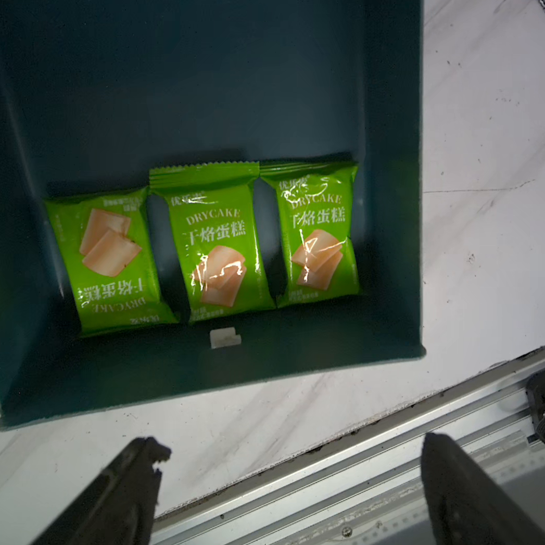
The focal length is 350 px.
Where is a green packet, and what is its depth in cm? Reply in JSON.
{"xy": [206, 192], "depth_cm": 21.5}
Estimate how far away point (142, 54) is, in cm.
20.7
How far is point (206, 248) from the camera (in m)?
0.223
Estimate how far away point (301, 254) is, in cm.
23.9
